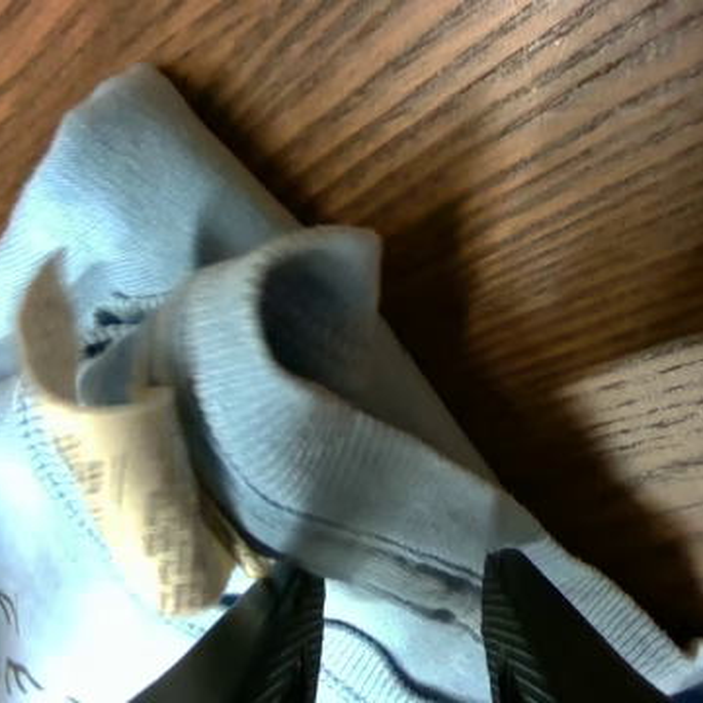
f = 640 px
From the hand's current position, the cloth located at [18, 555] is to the left.
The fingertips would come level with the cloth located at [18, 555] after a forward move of four centimetres.
